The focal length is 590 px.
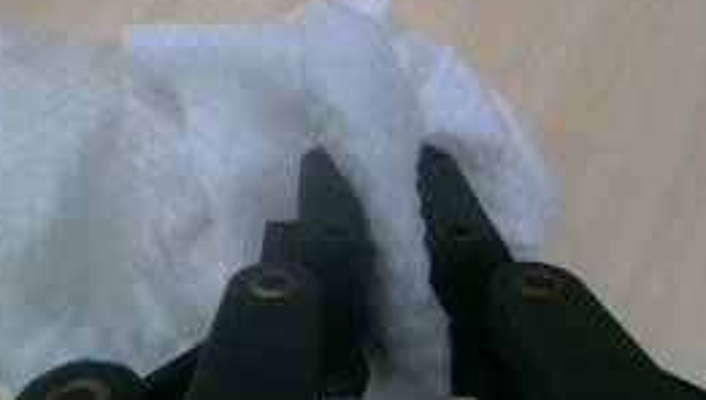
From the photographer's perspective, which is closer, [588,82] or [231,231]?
[231,231]

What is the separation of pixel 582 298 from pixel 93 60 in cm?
8.2

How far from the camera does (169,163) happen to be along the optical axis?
0.303 feet

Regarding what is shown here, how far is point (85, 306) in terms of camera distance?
8.5 centimetres

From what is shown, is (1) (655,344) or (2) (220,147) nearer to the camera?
(2) (220,147)

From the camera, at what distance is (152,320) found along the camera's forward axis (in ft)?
0.291

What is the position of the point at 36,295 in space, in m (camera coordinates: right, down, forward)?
(-0.045, 0.014, 0.082)

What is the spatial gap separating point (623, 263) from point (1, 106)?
0.405 ft

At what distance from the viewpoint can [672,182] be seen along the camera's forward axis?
13.5 cm

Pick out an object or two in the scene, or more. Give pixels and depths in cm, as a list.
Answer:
- wipe [190, 182]: 9.3 cm

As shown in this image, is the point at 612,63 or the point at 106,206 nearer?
the point at 106,206

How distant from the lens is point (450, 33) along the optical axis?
13.5 centimetres

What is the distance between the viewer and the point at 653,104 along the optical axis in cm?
14.0

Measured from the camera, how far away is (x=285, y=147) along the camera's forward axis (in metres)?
0.092

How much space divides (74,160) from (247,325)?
0.145ft

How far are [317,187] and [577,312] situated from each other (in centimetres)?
3.7

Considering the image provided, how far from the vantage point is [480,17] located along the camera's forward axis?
0.137 meters

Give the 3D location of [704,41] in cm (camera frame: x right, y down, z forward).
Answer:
(8.8, -4.0, 14.9)
